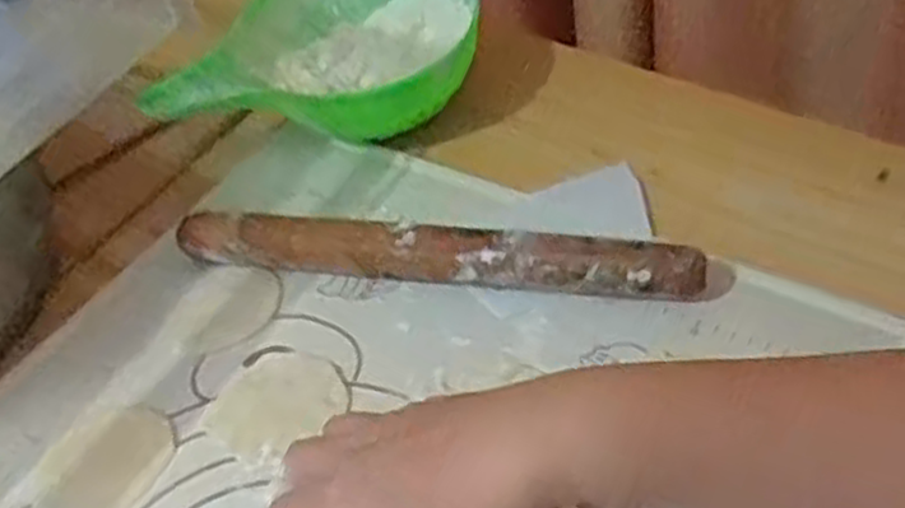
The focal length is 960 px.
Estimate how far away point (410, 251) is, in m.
0.479
